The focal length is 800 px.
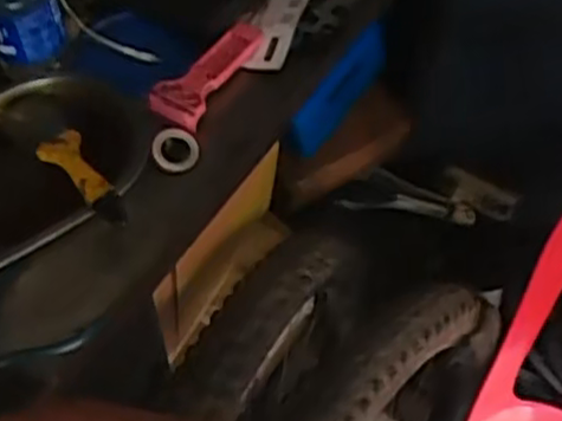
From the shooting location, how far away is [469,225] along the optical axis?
4.334 feet

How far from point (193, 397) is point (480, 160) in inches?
24.37

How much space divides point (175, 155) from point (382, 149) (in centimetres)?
52.4

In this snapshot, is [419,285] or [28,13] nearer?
[28,13]

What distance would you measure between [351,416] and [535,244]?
606 millimetres

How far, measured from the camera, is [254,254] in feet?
3.47

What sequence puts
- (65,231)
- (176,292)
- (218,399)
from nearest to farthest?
(65,231) → (218,399) → (176,292)

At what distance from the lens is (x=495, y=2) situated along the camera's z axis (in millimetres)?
923

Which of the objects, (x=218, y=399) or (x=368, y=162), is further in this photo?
(x=368, y=162)

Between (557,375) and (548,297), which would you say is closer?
(548,297)

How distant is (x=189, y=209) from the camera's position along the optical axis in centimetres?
63.0

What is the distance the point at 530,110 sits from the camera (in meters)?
1.06

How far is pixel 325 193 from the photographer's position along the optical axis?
1.13 metres

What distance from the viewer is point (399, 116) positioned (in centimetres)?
106.7

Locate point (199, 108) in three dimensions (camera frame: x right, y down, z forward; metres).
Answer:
(-0.066, -0.083, 0.647)

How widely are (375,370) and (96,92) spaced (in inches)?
13.57

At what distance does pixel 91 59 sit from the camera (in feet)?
2.37

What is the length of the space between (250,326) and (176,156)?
0.675ft

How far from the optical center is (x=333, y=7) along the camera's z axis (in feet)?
2.44

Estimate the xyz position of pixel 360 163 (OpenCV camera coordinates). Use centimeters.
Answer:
(10.7, -6.4, 110.0)

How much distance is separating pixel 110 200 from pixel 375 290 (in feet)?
1.95

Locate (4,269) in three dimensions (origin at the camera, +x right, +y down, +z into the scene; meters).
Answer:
(-0.202, 0.043, 0.573)

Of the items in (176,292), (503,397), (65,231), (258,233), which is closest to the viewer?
(65,231)
